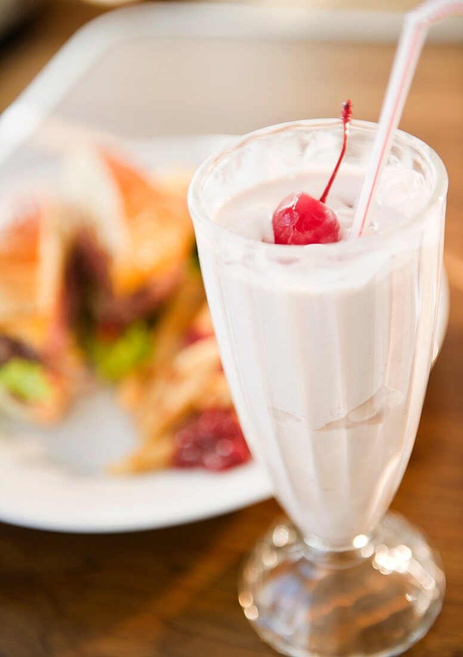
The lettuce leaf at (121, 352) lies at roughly 621mm from the camera.
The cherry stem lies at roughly 384mm from the camera.
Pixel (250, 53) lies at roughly 821mm from the camera.
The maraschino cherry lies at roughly 373mm from the camera.
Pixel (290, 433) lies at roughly 405mm from the camera.
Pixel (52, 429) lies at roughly 577mm from the camera.
